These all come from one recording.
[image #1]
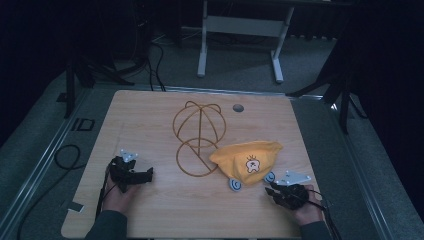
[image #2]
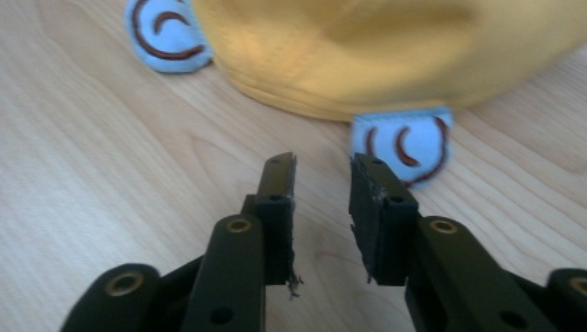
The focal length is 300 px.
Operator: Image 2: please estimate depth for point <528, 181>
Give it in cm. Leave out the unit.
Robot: 14.6
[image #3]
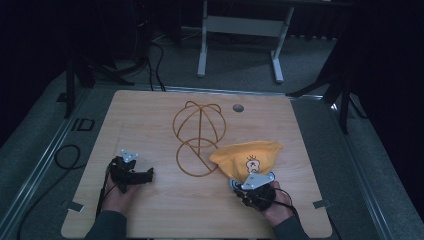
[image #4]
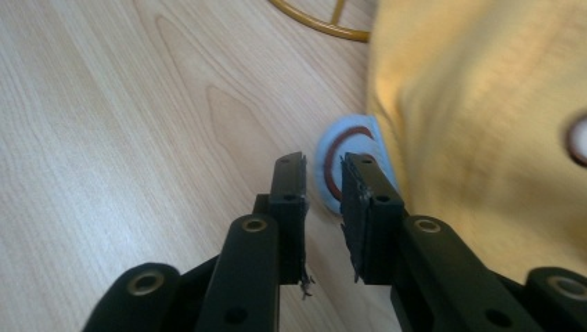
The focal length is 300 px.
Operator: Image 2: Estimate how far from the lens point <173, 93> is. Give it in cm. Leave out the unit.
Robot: 14.9
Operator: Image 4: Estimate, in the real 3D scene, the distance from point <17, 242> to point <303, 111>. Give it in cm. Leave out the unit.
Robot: 13.8
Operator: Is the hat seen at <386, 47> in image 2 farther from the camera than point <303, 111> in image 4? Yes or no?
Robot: No.
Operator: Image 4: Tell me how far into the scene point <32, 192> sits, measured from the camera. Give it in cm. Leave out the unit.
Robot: 13.0
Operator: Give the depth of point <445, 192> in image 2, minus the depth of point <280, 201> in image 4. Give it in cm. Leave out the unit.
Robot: 6.4
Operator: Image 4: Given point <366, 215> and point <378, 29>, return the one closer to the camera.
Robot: point <366, 215>
